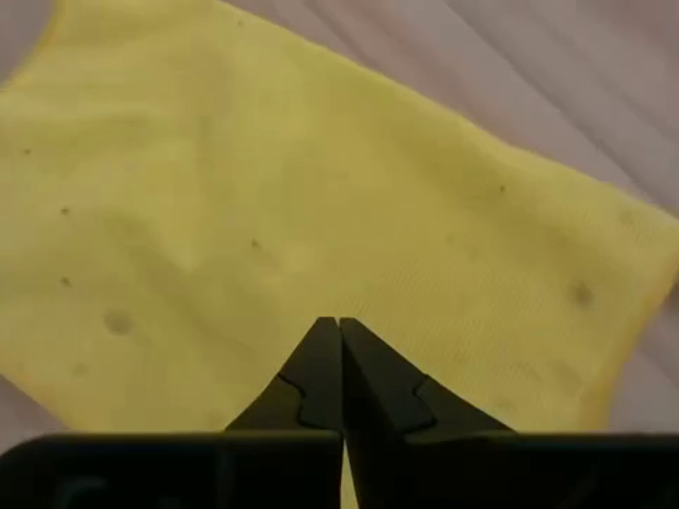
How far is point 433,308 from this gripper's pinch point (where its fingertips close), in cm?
7.4

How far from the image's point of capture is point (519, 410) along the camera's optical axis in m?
0.165

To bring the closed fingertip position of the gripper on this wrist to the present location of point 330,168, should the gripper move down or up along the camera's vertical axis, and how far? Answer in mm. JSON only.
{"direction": "up", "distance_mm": 55}

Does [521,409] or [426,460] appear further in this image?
[521,409]

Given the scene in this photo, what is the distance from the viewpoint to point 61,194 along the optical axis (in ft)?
0.614

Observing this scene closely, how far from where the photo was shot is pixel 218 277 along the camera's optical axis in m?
0.179

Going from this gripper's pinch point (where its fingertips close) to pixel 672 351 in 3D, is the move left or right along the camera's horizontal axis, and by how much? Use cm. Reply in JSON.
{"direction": "right", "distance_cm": 12.7}

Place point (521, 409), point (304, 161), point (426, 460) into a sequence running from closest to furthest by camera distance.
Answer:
1. point (426, 460)
2. point (521, 409)
3. point (304, 161)

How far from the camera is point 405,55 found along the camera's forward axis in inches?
8.96

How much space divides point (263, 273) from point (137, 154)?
0.078m

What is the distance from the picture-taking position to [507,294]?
0.175 meters

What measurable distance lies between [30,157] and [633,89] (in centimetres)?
27.9

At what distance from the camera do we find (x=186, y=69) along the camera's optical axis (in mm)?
204

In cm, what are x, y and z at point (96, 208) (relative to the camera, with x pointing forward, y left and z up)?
(18.4, 10.2, 1.9)

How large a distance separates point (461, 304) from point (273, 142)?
101 millimetres

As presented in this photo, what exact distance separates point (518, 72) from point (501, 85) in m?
0.012

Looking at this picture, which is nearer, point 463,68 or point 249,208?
point 249,208

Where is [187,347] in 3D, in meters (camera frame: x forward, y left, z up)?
(0.174, 0.059, -0.036)

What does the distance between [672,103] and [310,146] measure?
17.1cm

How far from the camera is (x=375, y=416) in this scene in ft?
0.237

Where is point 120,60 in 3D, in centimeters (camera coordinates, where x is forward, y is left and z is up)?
(20.7, 10.2, 9.1)

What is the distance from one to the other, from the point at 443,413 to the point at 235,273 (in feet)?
0.423

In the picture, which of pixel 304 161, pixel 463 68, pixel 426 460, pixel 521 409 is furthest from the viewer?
pixel 463 68

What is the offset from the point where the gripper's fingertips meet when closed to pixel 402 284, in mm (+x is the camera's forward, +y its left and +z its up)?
(70, -22, 7)

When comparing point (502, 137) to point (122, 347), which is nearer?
point (122, 347)

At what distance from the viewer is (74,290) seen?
0.580 feet

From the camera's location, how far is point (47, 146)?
0.193 m
